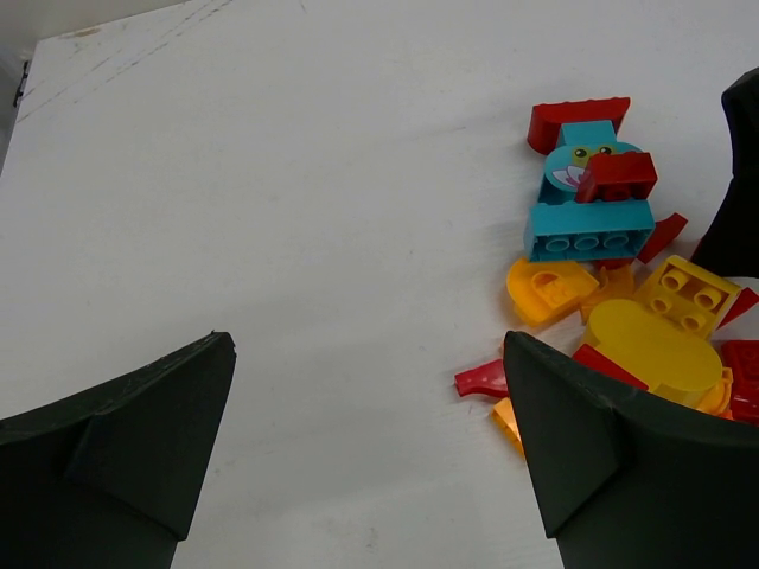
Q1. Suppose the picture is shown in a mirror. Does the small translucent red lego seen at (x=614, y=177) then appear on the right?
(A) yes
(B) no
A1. (B)

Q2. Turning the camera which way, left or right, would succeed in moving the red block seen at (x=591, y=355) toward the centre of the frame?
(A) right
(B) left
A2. (A)

